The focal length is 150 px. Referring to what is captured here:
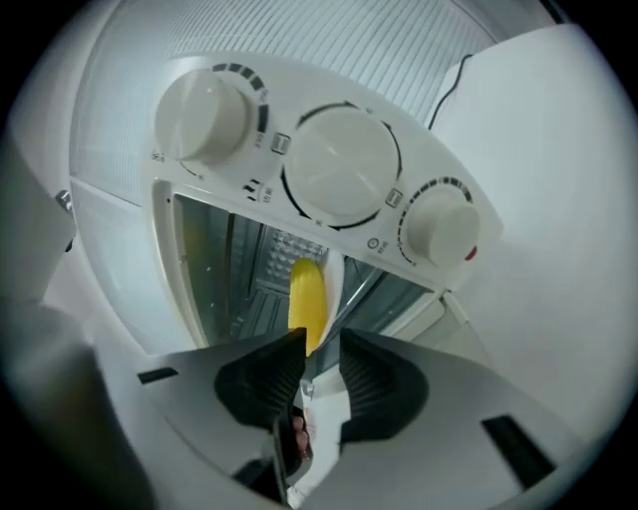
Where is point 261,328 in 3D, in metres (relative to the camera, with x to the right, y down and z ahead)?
(-0.140, 0.176, 0.327)

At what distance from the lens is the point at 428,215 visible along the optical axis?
0.204 feet

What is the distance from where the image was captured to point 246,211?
7.0 cm

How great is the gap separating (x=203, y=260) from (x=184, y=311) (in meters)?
0.062

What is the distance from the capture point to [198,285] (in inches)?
5.77

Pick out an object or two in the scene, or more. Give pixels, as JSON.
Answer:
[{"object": "plate", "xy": [333, 285]}, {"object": "food", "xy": [307, 293]}]

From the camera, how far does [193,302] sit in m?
0.142

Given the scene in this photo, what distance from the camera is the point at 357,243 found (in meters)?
0.079

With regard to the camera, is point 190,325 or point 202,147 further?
point 190,325

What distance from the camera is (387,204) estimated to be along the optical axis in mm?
67

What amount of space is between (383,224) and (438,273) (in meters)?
0.061

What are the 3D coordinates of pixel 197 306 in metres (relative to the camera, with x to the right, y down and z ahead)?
(-0.154, 0.065, 0.153)

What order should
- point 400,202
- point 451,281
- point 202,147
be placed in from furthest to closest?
point 451,281 > point 400,202 > point 202,147

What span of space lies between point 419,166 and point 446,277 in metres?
0.083

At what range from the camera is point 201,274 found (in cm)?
14.7

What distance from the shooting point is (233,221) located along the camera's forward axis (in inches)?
5.81

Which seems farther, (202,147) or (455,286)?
(455,286)

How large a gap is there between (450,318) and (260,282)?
0.408 m
